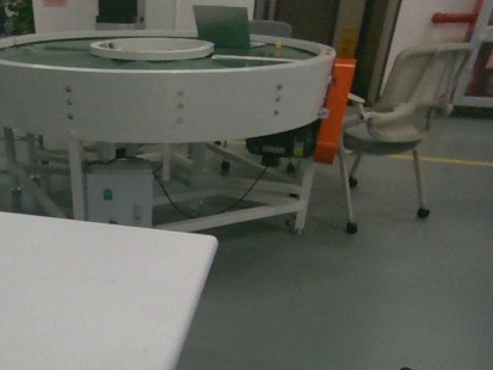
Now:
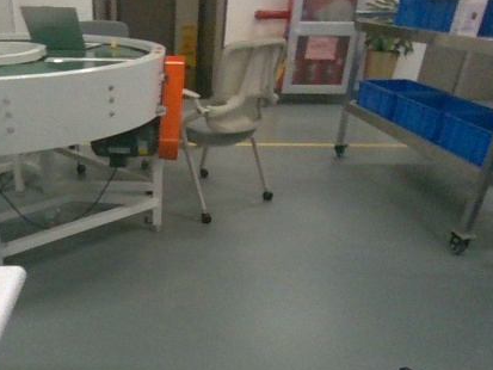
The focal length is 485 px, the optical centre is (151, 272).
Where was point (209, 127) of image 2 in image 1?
[370, 134]
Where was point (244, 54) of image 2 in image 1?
[423, 59]
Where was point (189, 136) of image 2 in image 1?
[346, 142]
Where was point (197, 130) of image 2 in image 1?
[356, 136]
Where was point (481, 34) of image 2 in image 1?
out of view
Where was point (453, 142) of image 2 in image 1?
out of view
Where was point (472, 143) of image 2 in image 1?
out of view
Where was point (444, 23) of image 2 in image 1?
out of view
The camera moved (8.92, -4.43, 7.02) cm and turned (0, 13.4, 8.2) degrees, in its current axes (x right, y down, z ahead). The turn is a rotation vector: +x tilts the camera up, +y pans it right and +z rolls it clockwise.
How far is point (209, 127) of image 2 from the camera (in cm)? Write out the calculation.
In image 1: (370, 134)
Lens distortion: small
With the camera's turn undone = (370, 134) rotated by (0, -13.4, -8.2) degrees = (225, 123)
Parallax in x = 225 - 209 = 16 px
Pixels from centre = 225 - 151 = 74 px
Depth = (focal length * move right - pixels from centre * move ahead) / parallax = (485 * 8.92 - 74 * 7.02) / 16 = (4326.2 - 519.48) / 16 = 3806.72 / 16 = 237.9 cm
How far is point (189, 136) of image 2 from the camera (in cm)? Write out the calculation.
In image 1: (346, 142)
Lens distortion: small
With the camera's turn undone = (346, 142) rotated by (0, -13.4, -8.2) degrees = (205, 132)
Parallax in x = 205 - 189 = 16 px
Pixels from centre = 205 - 151 = 54 px
Depth = (focal length * move right - pixels from centre * move ahead) / parallax = (485 * 8.92 - 54 * 7.02) / 16 = (4326.2 - 379.08) / 16 = 3947.12 / 16 = 246.7 cm
